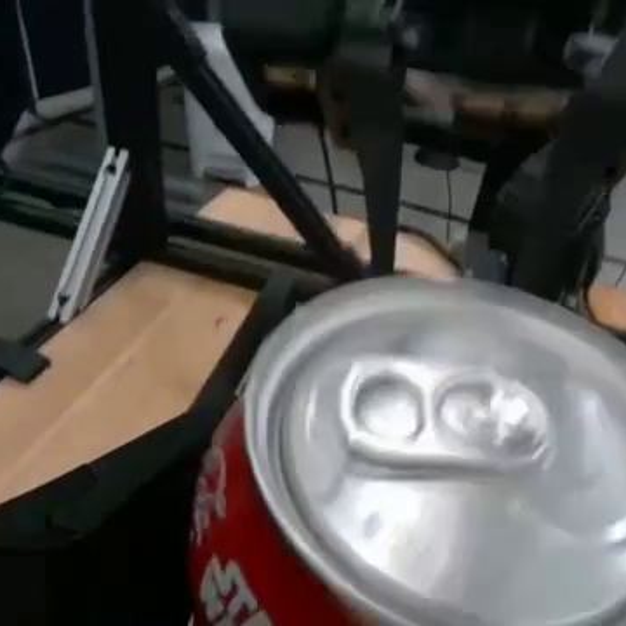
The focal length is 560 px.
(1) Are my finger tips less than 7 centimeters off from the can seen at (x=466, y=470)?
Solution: yes
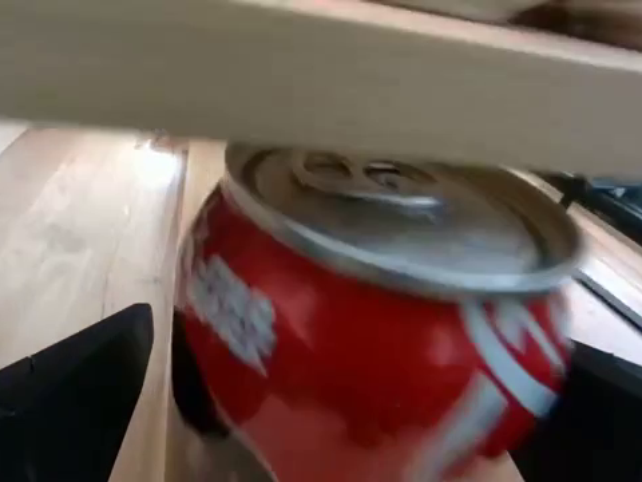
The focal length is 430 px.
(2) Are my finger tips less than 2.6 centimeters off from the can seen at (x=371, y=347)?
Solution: no
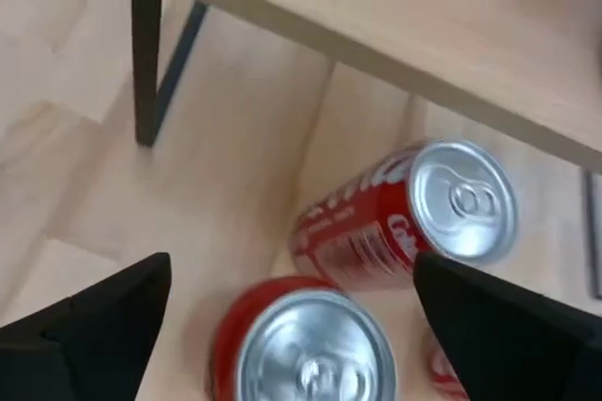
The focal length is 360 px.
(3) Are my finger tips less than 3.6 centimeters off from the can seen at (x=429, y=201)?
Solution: no
